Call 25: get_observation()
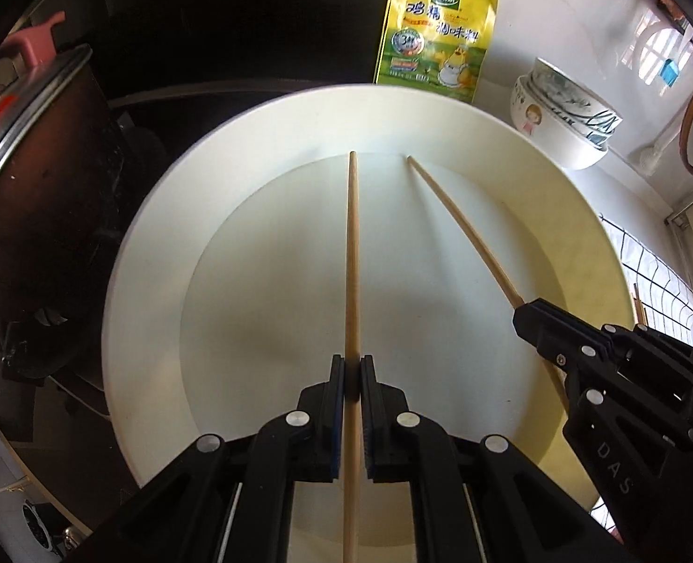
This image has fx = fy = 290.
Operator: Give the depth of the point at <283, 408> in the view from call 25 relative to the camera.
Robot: 0.133 meters
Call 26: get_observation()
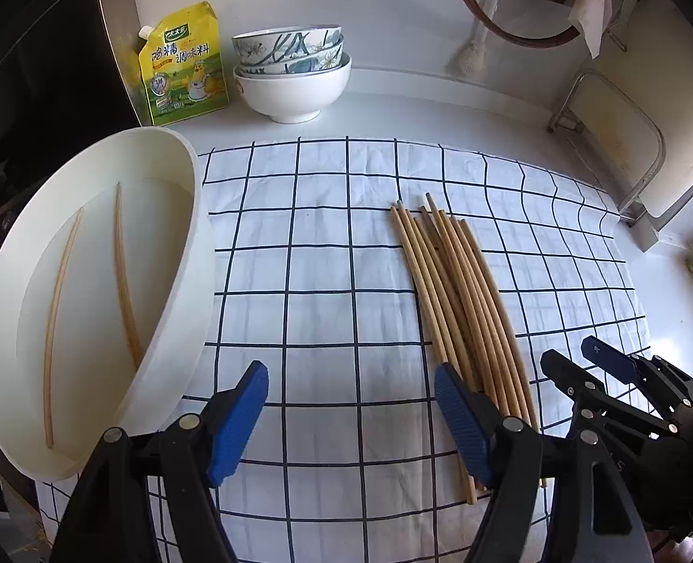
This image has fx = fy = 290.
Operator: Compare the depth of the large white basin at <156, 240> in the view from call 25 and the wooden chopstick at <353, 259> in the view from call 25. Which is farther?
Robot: the wooden chopstick
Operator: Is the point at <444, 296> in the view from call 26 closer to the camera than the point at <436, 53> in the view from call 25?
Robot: yes
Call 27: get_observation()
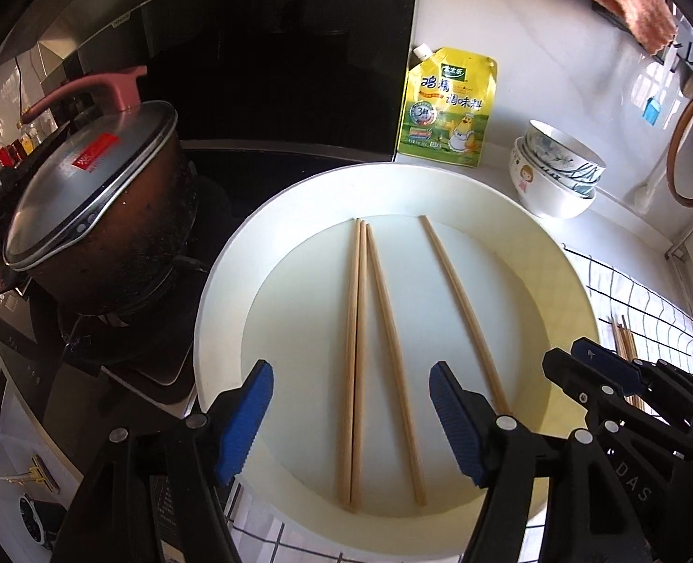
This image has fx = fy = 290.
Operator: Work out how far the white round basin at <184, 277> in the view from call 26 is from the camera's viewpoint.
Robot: 0.116 meters
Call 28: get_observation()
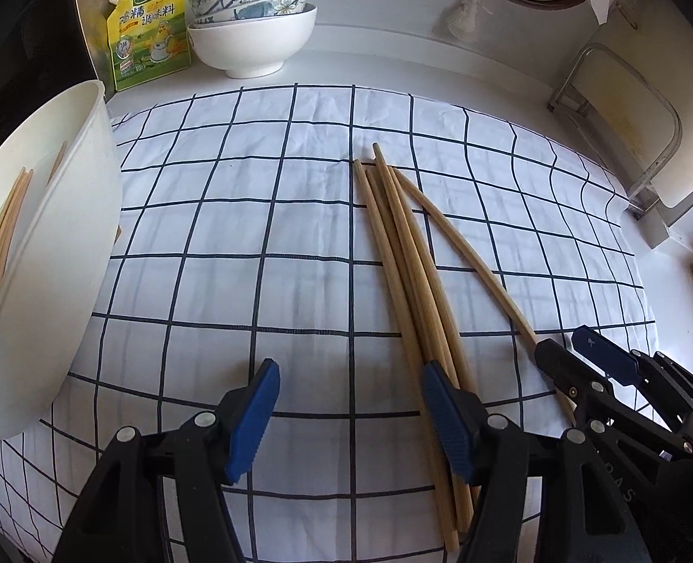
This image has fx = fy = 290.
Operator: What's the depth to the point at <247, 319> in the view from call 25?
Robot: 0.149 meters
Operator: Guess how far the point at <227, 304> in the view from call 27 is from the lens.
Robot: 0.184 meters
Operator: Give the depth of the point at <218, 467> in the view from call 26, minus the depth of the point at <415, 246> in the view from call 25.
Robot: -0.112 meters
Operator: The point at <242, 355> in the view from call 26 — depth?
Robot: 0.179 meters
